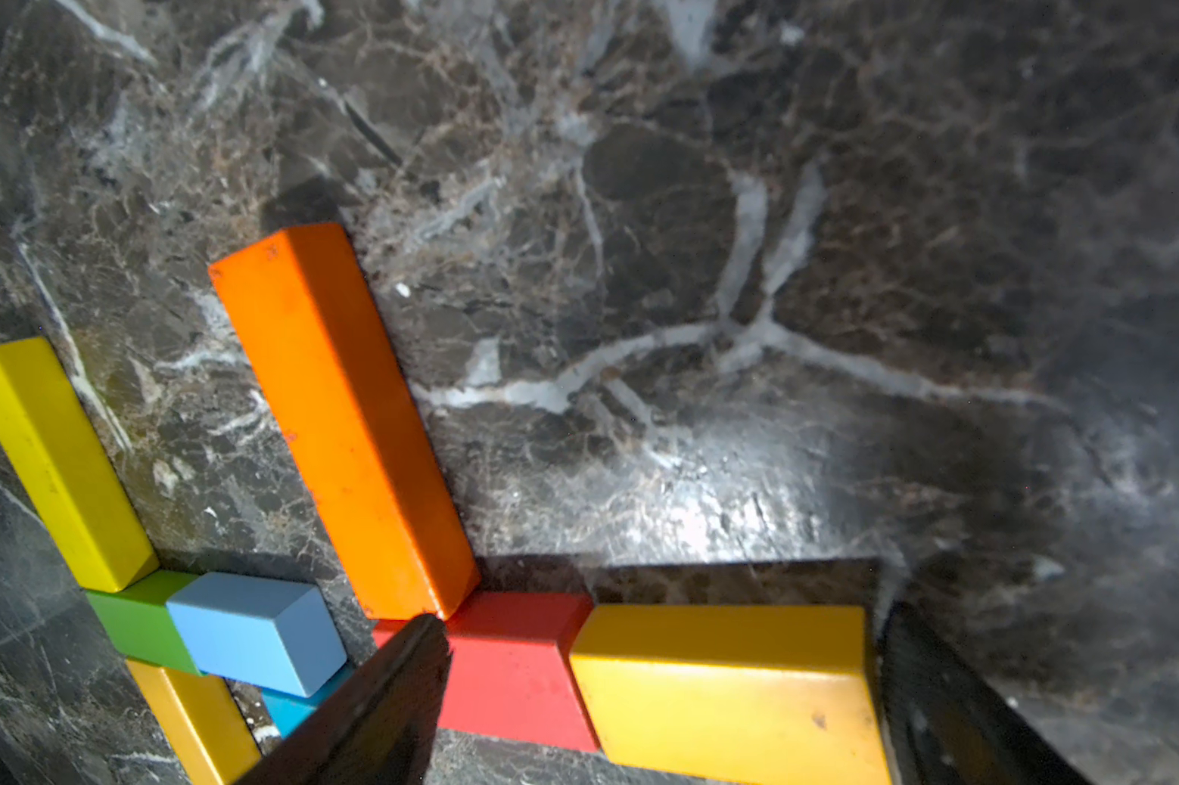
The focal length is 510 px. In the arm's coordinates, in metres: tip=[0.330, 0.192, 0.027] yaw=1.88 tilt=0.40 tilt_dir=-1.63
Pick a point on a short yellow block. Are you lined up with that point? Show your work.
Short yellow block: pixel (727, 688)
Going straight down, the gripper lands at: (689, 572)
Gap right in the image ~ 0.012 m
Gap up in the image ~ -0.010 m
Image right, in the arm's axes = (cos(yaw), sin(yaw)) = (cos(1.88), sin(1.88)) = (-0.304, 0.953)
Image up, in the arm's axes = (-sin(yaw), cos(yaw)) = (-0.953, -0.304)
Move = gap right * image right + gap up * image up = 0.012 * (-0.304, 0.953) + (-0.010) * (-0.953, -0.304) = (0.006, 0.014) m
New position = tip + move = (0.330, 0.192) + (0.006, 0.014) = (0.336, 0.206) m
Length of the move = sqrt(0.006**2 + 0.014**2) = 0.015 m
Lined up (within 0.02 m)? 0.015 < 0.02, so yes
